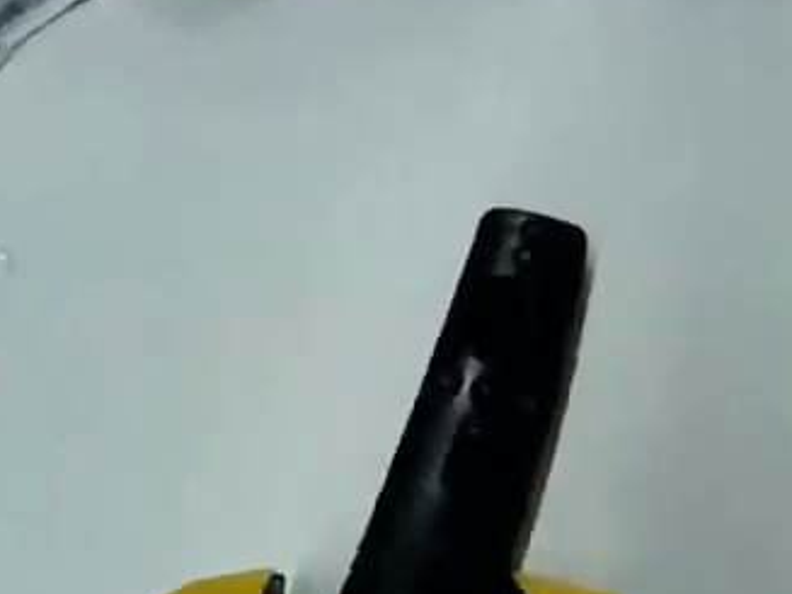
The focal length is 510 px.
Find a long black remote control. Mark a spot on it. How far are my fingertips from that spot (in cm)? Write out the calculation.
Where the fingertips would meet: pixel (392, 519), depth ≈ 12.4 cm
Long black remote control: pixel (432, 568), depth ≈ 11.5 cm
Ahead = object depth − fingertip depth = 11.5 − 12.4 = -0.9 cm
Right of the fingertips ≈ 1.0 cm
Down from the fingertips ≈ 1.0 cm
Total distance = √(ahead² + right² + down²) = √((-0.9)² + 1.0² + 1.0²) = 1.7 cm
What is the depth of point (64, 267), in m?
0.208
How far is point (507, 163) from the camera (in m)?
0.197
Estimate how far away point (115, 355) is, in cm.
17.7
